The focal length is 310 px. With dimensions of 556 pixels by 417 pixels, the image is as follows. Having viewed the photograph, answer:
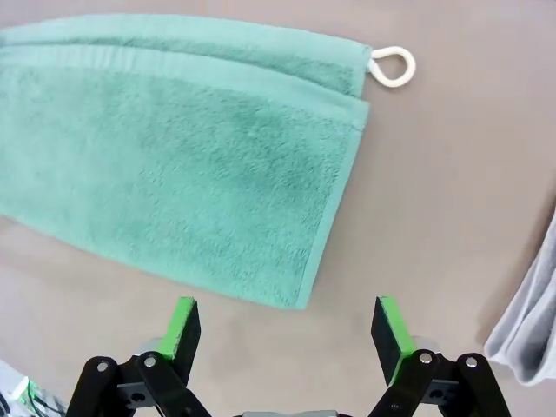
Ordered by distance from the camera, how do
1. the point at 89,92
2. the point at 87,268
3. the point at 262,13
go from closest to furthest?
the point at 262,13 → the point at 89,92 → the point at 87,268

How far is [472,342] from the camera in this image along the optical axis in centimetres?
22.4

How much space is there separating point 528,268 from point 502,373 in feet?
0.399

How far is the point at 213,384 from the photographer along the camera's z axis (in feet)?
0.840

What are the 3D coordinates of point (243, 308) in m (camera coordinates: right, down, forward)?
(-0.027, 0.072, 0.230)

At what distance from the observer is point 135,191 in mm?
213

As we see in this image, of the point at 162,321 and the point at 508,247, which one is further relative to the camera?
the point at 162,321

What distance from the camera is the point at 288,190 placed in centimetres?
20.3

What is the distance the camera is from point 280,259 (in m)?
0.216

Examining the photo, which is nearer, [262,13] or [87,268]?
[262,13]

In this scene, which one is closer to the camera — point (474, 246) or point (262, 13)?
point (262, 13)

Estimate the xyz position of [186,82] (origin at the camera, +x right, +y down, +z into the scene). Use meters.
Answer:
(-0.061, -0.085, 0.190)

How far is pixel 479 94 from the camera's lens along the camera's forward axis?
17.5 cm

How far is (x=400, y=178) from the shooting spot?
0.195m

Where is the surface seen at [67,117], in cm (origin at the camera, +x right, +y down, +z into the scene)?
(-16.7, -7.5, 20.2)

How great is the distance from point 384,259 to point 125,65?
0.228 metres

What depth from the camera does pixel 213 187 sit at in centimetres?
20.6

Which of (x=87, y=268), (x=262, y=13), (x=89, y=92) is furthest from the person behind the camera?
(x=87, y=268)

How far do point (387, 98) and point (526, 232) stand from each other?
154 mm

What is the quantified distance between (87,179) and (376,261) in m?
0.224

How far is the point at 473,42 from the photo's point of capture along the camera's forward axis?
0.165m

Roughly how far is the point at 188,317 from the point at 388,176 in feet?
0.484

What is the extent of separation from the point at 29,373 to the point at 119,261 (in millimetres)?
305
